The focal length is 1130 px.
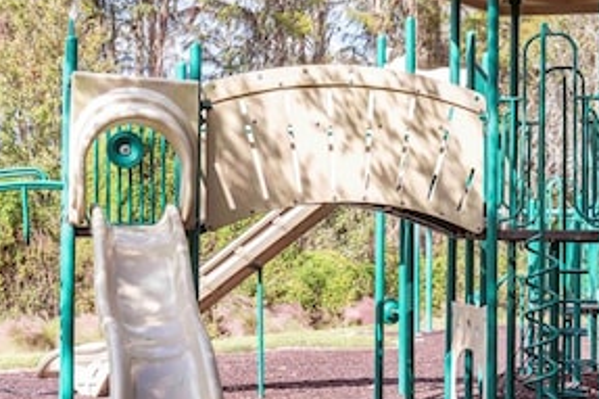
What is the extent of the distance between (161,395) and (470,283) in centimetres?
437

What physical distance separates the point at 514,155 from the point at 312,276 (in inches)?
461

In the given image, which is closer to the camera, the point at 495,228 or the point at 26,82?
the point at 495,228

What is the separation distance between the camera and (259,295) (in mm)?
11432

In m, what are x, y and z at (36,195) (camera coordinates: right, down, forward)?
(-4.35, -0.06, 19.09)

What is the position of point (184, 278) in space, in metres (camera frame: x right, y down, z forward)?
(-0.68, 0.47, 6.75)

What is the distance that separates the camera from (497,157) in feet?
26.6

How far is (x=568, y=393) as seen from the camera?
8554 millimetres

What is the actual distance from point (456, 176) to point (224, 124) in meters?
1.74

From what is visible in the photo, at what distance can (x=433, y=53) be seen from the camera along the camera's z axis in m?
26.6

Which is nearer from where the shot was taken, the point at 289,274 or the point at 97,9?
the point at 289,274

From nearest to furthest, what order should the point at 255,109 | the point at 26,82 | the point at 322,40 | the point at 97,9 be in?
the point at 255,109
the point at 26,82
the point at 97,9
the point at 322,40

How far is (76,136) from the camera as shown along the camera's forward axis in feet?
24.1

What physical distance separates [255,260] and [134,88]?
361 cm

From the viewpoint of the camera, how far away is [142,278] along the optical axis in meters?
6.84

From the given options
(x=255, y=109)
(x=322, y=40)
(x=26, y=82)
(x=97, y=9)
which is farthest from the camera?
(x=322, y=40)

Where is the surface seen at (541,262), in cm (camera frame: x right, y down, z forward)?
(171, 44, 789)

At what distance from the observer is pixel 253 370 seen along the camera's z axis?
13.2m

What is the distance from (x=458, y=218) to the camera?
8214mm

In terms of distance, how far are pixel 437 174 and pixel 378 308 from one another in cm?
204

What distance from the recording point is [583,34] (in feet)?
82.6

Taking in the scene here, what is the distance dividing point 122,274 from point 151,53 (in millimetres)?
22701

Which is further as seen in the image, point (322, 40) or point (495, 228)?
point (322, 40)
